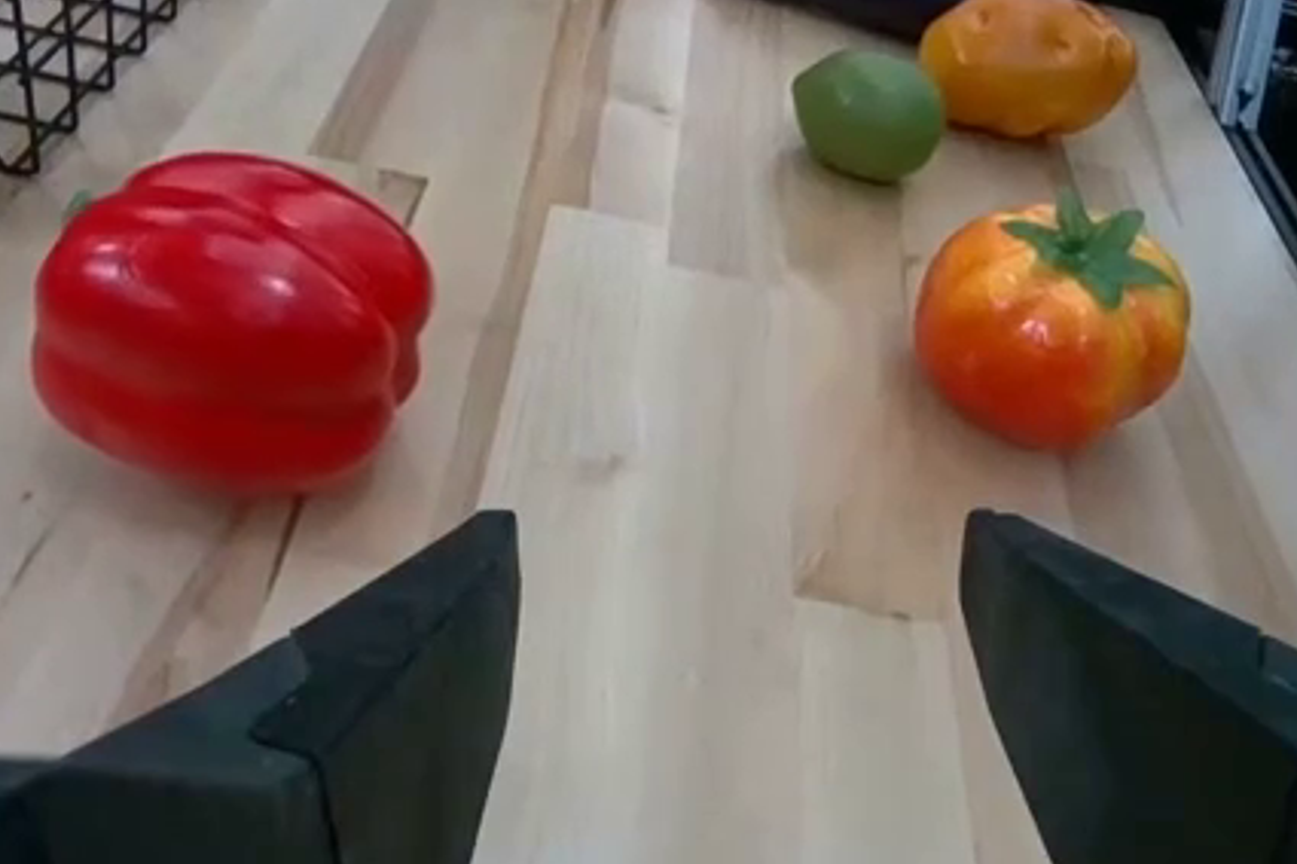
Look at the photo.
Is the width of the orange tomato seen at (1051,325) too great for fingers that open to 100 mm? True or false? false
Toward which side of the image, left or right, must the red pepper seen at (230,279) move to be horizontally centred? right
Left or right: which way does the red pepper travel to reach the orange tomato seen at (1051,325) in this shot? right
